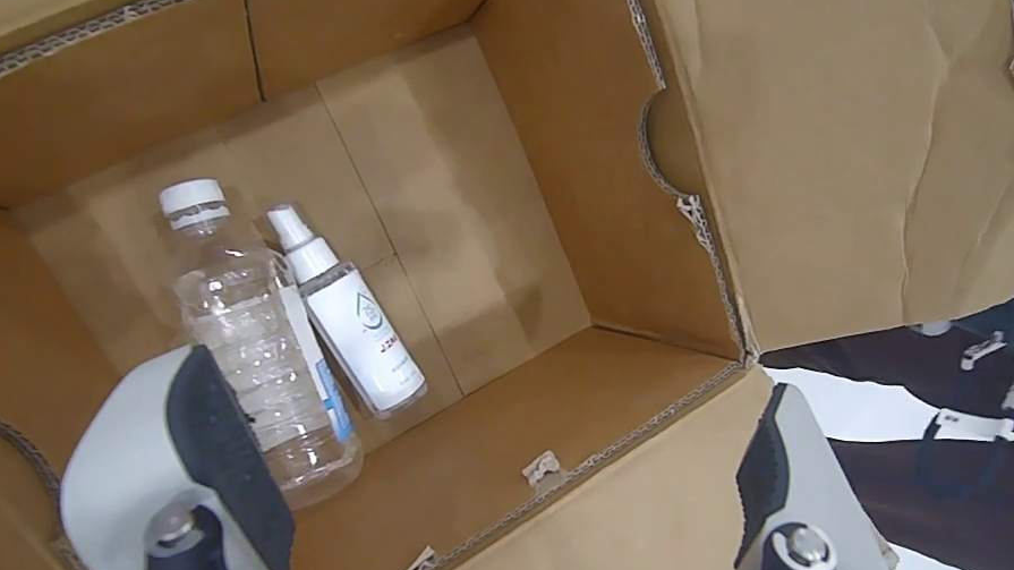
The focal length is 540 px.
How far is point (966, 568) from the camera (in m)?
0.67
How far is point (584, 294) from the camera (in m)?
0.40
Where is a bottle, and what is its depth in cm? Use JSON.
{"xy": [350, 318], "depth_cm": 31.7}
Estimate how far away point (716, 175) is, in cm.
24.6
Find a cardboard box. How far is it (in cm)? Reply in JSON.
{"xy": [622, 132], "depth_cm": 27.1}
